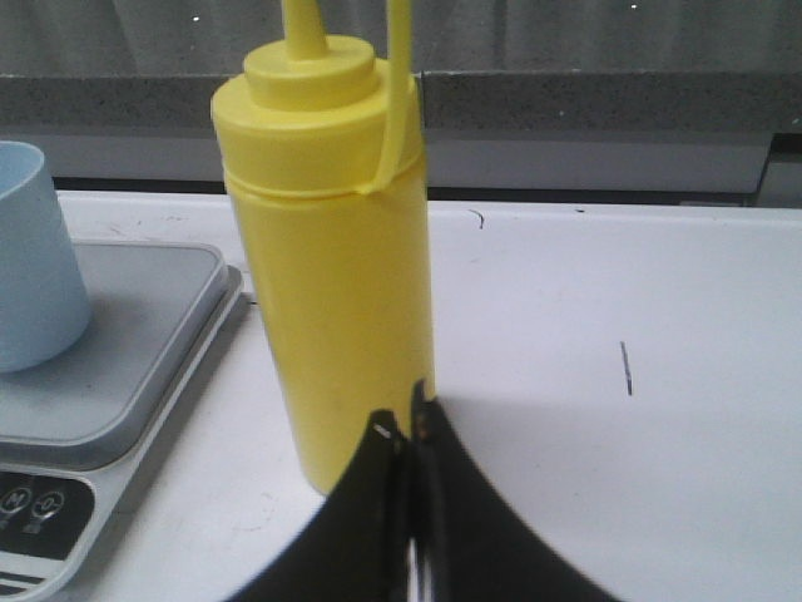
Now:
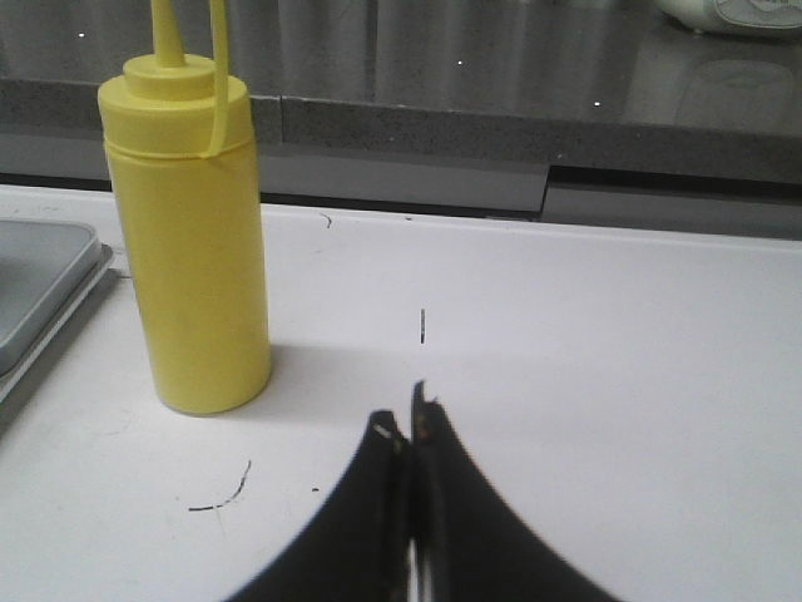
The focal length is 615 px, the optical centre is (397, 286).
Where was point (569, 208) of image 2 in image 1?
[799, 188]
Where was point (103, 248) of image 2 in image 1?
[230, 274]
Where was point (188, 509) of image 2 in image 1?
out of view
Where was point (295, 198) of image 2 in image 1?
[437, 192]
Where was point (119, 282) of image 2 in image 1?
[251, 310]
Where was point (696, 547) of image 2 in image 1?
out of view
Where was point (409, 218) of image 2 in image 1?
[581, 211]
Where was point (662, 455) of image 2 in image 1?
out of view
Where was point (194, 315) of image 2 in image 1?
[348, 395]
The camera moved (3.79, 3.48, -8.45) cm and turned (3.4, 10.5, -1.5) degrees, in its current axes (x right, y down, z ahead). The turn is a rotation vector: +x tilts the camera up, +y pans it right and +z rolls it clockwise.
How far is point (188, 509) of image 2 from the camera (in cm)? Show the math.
In image 1: out of view, so can't triangulate
Depth ≈ 27.9 cm
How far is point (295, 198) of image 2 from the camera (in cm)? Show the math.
In image 1: (437, 192)
Lens distortion: small
With the camera's turn undone = (437, 192) rotated by (-3.4, -10.5, 1.5) degrees = (326, 228)
Parallax in x = 326 - 295 = 31 px
Pixels from centre = 326 - 397 = -71 px
Depth = (focal length · move right - pixels from centre · move ahead) / parallax = (615 · 3.79 - (-71) · (-8.45)) / 31 = (2330.85 - 599.95) / 31 = 1730.9 / 31 = 55.8 cm
